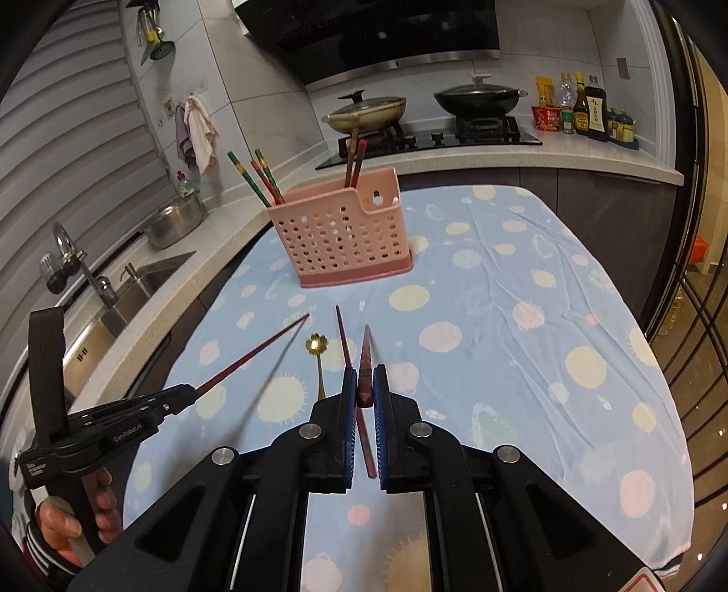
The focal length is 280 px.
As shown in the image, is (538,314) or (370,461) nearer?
(370,461)

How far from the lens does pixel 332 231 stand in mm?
379

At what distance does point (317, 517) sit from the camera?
191mm

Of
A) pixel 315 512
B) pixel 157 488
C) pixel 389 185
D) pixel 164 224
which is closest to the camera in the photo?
pixel 315 512

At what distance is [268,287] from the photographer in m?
0.483

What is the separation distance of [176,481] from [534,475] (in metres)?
0.364

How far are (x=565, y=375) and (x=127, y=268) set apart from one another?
1.110m

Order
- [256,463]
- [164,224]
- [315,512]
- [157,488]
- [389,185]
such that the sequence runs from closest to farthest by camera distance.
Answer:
1. [256,463]
2. [315,512]
3. [157,488]
4. [389,185]
5. [164,224]

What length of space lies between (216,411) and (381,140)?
1.023 metres

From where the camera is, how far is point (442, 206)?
547 mm

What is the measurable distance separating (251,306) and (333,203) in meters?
0.225

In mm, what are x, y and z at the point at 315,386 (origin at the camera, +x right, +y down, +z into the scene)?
(-56, 90, 302)

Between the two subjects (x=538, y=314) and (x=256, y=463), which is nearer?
(x=256, y=463)

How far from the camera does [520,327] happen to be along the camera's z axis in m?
0.285

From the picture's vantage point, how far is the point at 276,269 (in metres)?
0.521

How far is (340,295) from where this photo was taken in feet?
1.357

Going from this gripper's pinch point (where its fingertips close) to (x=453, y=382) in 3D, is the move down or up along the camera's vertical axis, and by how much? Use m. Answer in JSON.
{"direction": "down", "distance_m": 0.039}

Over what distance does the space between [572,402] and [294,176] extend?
1035 millimetres

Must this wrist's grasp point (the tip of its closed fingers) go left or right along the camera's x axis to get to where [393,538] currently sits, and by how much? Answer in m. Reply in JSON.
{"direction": "right", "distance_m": 0.020}

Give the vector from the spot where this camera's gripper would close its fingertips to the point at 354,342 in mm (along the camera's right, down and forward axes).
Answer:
(-15, 7, 208)

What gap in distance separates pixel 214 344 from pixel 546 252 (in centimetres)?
53.9

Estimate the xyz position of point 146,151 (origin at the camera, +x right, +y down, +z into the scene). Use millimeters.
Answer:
(-915, -643, 773)

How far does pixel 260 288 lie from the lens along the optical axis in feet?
1.597

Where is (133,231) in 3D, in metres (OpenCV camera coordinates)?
(-0.903, -0.291, 0.790)

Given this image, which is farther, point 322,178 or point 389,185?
point 322,178

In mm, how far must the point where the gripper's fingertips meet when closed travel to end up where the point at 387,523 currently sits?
146

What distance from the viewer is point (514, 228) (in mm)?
436
